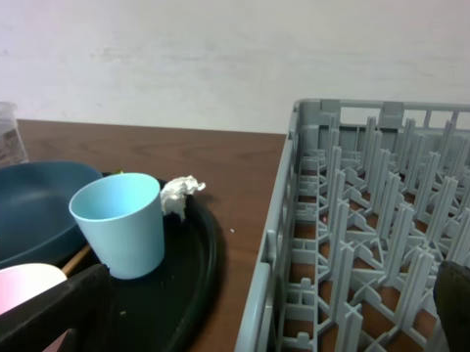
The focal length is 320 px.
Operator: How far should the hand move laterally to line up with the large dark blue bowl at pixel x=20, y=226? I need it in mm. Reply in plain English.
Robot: The left-right offset of the large dark blue bowl at pixel x=20, y=226 with respect to the end effector is 304 mm to the left.
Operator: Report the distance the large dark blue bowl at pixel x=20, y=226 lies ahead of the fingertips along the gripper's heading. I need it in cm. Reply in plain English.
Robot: The axial distance from the jaws to the large dark blue bowl at pixel x=20, y=226 is 24.2 cm.
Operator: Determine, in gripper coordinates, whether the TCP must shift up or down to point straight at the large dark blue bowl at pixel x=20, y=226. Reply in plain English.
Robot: To aim directly at the large dark blue bowl at pixel x=20, y=226, the end effector must shift, in its own frame, down.
